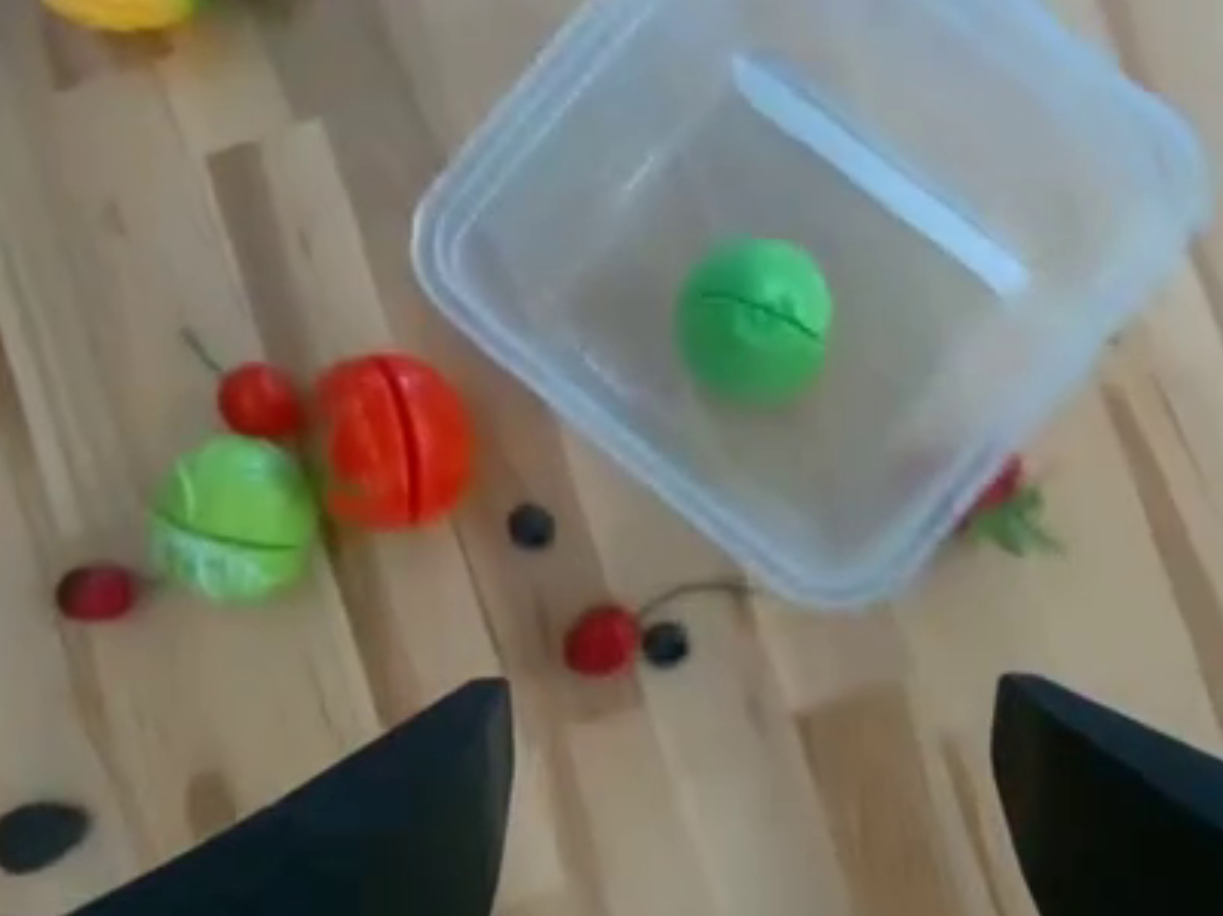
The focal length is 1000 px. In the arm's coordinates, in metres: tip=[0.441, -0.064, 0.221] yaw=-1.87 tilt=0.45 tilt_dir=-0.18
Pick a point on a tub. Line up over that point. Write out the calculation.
Tub: at (476, 240)
Going straight down, the gripper lands at: (743, 664)
Gap right in the picture ≈ -0.091 m
Gap up in the picture ≈ 0.145 m
Picture right, in the arm's axes = (cos(yaw), sin(yaw)) = (cos(-1.87), sin(-1.87)) = (-0.295, -0.956)
Picture up, in the arm's axes = (-sin(yaw), cos(yaw)) = (0.956, -0.295)
Move = gap right × picture right + gap up × picture up = -0.091 × (-0.295, -0.956) + 0.145 × (0.956, -0.295) = (0.165, 0.044) m
New position = tip + move = (0.441, -0.064) + (0.165, 0.044) = (0.606, -0.020) m
Distance to move = √(0.165² + 0.044²) = 0.171 m
Lined up before moving (within 0.02 m)? 0.171 ≥ 0.02, so no
